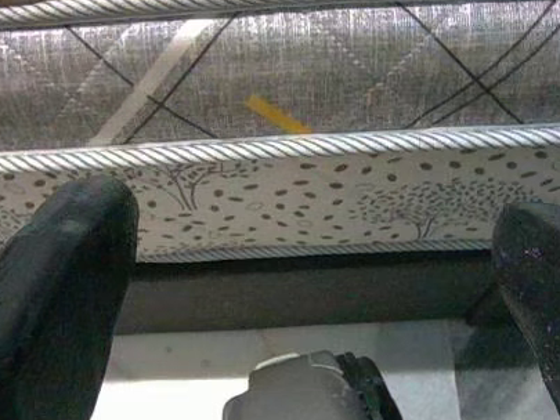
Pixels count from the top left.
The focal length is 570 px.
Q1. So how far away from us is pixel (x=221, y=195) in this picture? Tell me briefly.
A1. From the viewpoint of this photo, pixel (x=221, y=195) is 0.303 m away.

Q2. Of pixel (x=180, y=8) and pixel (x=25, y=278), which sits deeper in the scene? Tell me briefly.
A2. In this photo, of pixel (x=180, y=8) and pixel (x=25, y=278), the more distant one is pixel (x=180, y=8).

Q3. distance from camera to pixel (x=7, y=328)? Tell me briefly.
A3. The estimated depth of pixel (x=7, y=328) from the camera is 0.061 m.

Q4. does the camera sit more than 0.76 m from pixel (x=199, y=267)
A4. No.

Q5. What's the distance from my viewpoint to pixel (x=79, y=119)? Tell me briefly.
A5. The range from the camera to pixel (x=79, y=119) is 0.253 m.

